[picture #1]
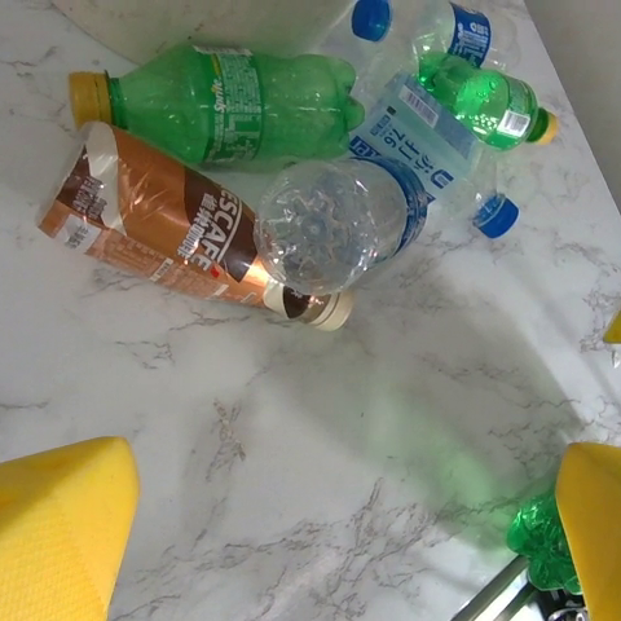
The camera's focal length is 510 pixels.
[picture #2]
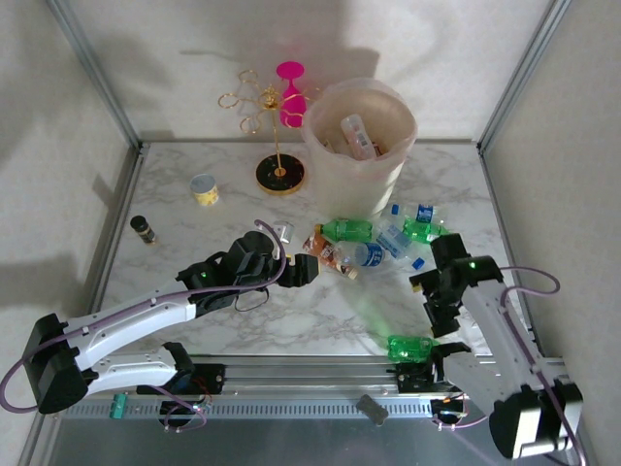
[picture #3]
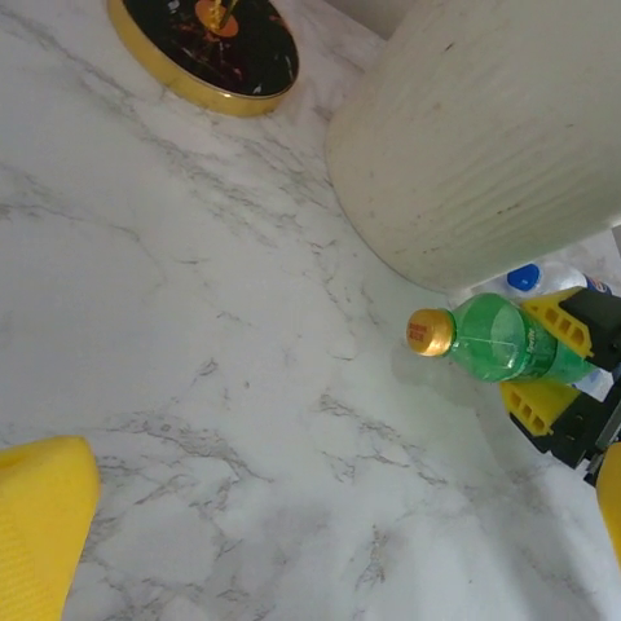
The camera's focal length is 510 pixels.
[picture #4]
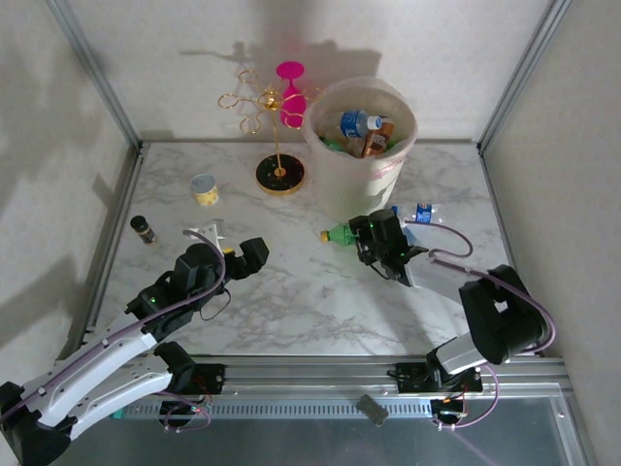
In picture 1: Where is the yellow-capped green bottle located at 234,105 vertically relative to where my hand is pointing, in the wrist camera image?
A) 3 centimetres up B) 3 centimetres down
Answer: A
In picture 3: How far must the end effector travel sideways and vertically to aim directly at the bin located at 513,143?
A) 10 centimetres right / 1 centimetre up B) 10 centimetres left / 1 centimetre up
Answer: A
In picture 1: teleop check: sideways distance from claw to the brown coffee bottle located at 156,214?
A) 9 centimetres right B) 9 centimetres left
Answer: B
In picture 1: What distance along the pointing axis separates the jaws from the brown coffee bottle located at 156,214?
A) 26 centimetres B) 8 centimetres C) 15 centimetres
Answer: C
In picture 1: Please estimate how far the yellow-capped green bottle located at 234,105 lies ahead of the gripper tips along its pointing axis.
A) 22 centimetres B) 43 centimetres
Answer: A
